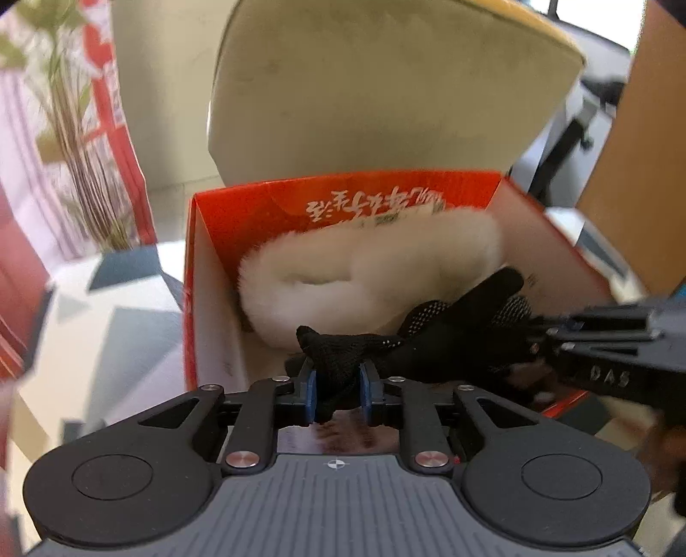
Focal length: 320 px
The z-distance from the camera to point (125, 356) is 259 millimetres.
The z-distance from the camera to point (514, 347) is 178 millimetres.
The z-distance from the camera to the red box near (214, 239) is 250 millimetres.
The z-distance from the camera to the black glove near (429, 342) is 177 millimetres.
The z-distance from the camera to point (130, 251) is 355 millimetres.
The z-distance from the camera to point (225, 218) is 241 millimetres.
